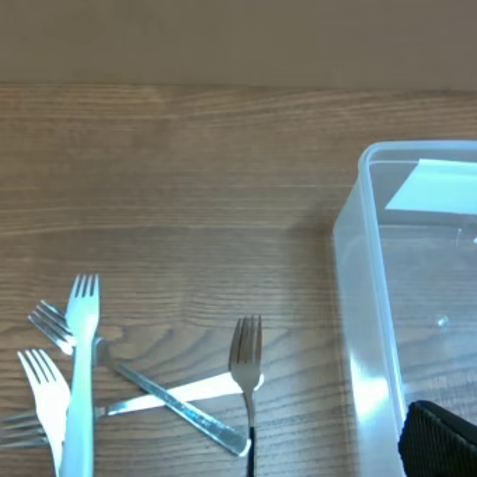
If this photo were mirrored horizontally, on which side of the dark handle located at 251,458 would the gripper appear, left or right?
Right.

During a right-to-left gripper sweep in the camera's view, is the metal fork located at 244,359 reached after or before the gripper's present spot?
Before.

